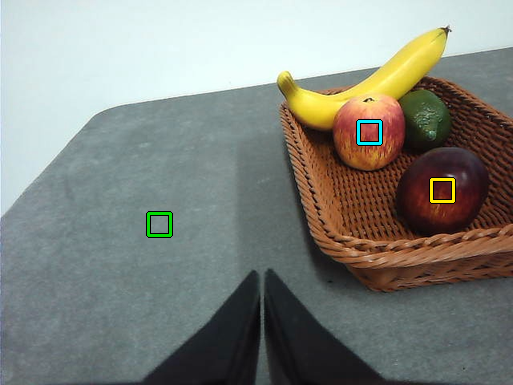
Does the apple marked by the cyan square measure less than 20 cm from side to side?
Yes.
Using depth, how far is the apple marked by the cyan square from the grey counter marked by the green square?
22.1 cm.
